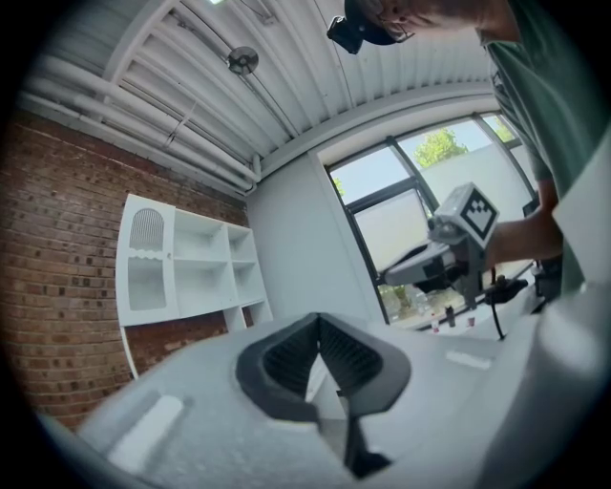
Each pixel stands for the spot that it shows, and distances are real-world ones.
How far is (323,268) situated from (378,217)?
35.02 inches

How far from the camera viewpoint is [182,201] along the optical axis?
3.369ft

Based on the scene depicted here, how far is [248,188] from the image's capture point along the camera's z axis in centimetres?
160.1

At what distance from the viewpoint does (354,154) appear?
1673mm

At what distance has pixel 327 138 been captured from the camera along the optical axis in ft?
4.899

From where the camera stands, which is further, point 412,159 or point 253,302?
point 412,159

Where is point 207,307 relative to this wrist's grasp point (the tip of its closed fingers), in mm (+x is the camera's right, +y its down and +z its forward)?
(-783, 429, 778)

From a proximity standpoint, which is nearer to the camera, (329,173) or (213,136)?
(213,136)

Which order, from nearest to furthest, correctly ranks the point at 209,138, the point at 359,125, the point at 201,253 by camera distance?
the point at 201,253
the point at 209,138
the point at 359,125

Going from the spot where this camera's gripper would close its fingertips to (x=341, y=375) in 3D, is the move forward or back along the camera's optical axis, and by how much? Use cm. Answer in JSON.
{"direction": "back", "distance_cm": 3.4}

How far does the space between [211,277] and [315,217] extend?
1.090 m

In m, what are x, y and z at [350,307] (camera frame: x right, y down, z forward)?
(0.344, 0.566, 1.178)

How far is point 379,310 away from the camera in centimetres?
110.2

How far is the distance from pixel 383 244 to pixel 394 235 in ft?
0.539

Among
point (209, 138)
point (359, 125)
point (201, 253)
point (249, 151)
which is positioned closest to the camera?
point (201, 253)

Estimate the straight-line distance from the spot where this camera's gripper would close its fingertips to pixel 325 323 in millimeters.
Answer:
14

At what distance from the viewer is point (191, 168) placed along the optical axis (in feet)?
3.411

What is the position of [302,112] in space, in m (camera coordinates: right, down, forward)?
(-0.105, -1.455, 1.281)

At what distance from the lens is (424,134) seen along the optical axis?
1385 millimetres

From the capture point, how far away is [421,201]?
1398 millimetres

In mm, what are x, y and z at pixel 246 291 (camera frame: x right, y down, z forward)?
(-602, 458, 1237)

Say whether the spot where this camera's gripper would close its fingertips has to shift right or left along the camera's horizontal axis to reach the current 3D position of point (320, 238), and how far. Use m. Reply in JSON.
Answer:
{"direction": "right", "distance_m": 0.076}

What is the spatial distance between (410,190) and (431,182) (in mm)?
274

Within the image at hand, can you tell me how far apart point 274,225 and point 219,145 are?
1133mm

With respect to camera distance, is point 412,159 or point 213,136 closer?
point 213,136

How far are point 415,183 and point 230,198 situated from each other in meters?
2.210

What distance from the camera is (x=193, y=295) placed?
0.829 meters
